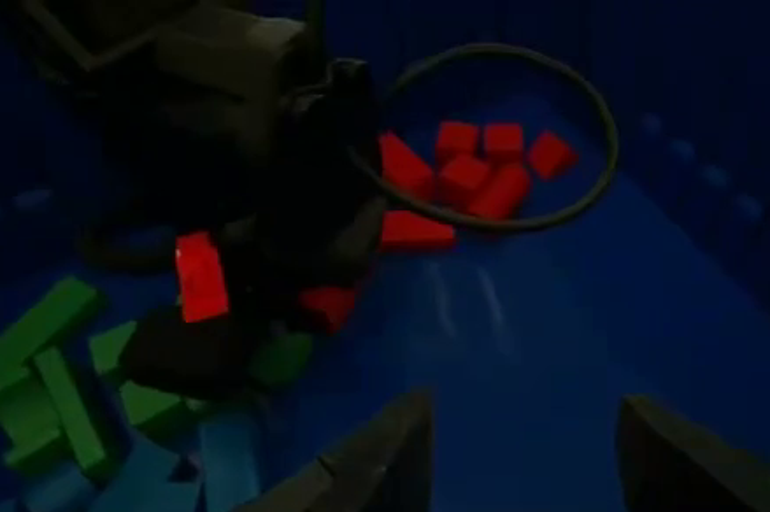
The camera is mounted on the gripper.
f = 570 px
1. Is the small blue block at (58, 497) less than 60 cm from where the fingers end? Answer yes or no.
yes
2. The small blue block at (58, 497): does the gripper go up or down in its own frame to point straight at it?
down
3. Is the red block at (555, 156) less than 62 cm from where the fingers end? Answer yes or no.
yes
